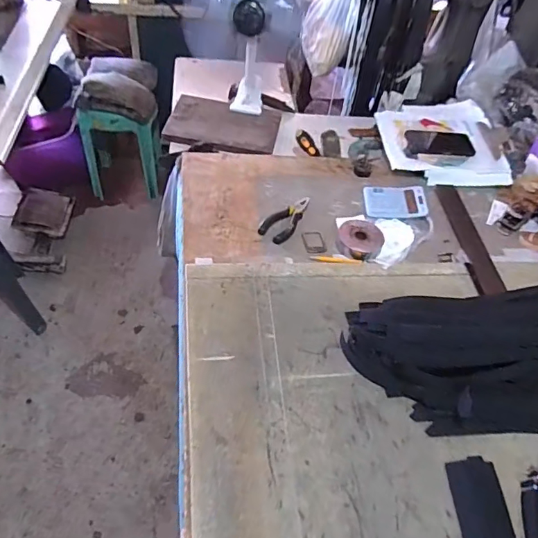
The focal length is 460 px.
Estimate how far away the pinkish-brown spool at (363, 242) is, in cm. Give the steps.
Edge pixels: (337, 239), (384, 239)
Physical span across the line of sight: about 9.7 cm
Apparent span = 384 - 337 = 47 px
Depth = focal length * physical span / apparent span = 460 * 9.7 / 47 = 94.9 cm
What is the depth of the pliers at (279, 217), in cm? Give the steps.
Edge pixels: (307, 198), (275, 244)
Physical span across the line of sight: about 12.1 cm
Apparent span = sqrt((307 - 275)^2 + (244 - 198)^2) = 56 px
Depth = focal length * physical span / apparent span = 460 * 12.1 / 56 = 99.4 cm
